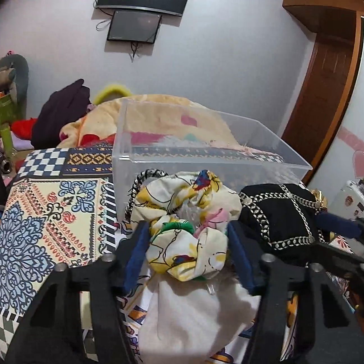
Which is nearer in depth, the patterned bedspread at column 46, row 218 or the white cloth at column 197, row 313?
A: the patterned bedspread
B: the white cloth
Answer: B
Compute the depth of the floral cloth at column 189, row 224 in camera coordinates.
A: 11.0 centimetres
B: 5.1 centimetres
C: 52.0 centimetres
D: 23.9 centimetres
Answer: A
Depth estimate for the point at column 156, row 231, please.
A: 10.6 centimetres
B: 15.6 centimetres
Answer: A
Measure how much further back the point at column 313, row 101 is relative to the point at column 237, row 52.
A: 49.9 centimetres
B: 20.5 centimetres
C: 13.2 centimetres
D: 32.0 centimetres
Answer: B
